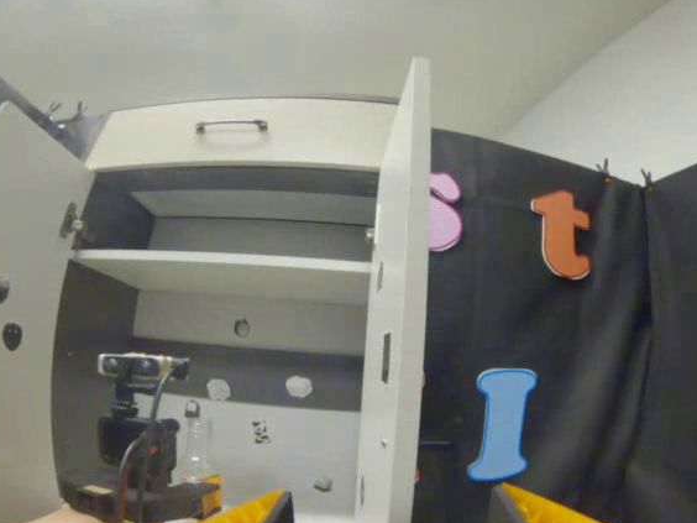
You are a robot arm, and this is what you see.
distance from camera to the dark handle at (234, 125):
58 centimeters.
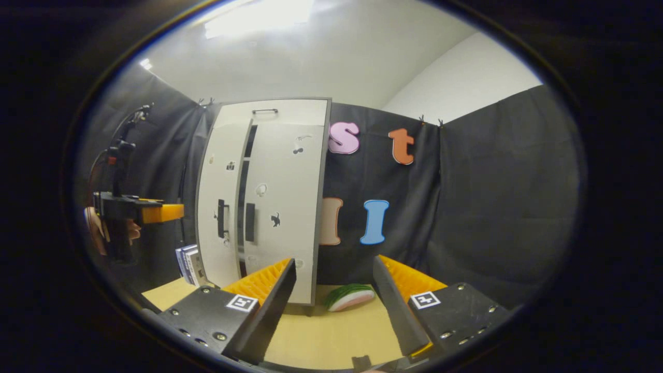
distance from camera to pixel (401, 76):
165 centimeters.
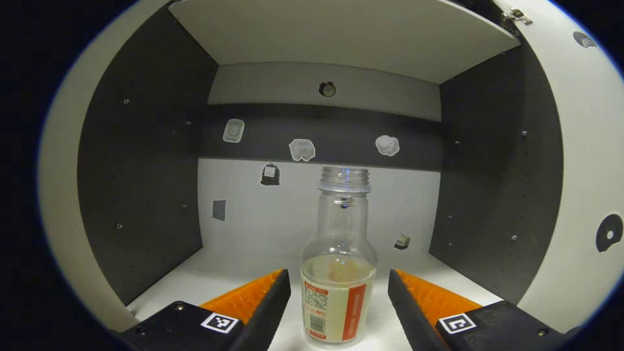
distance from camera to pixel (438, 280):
25 centimeters.
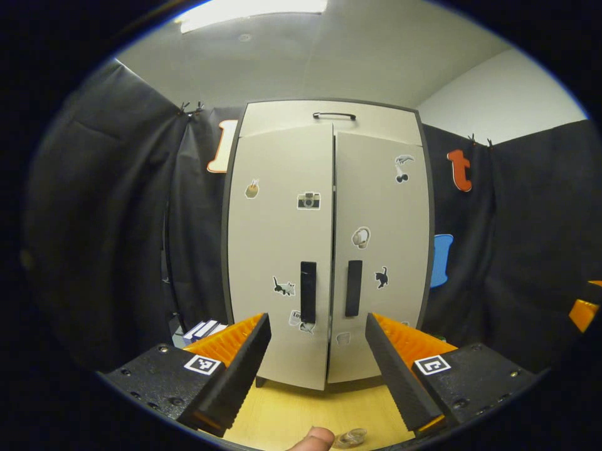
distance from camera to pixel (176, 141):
75 centimeters.
